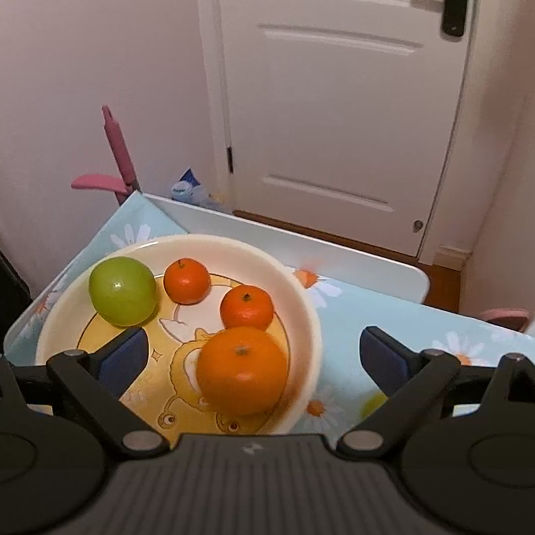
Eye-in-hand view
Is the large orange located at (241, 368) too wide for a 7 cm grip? no
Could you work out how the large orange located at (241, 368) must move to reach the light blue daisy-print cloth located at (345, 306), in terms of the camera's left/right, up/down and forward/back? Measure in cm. right by 8.0 / up by 2.1 / forward by 8.4
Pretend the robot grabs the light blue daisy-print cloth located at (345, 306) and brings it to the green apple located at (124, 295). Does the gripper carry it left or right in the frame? left
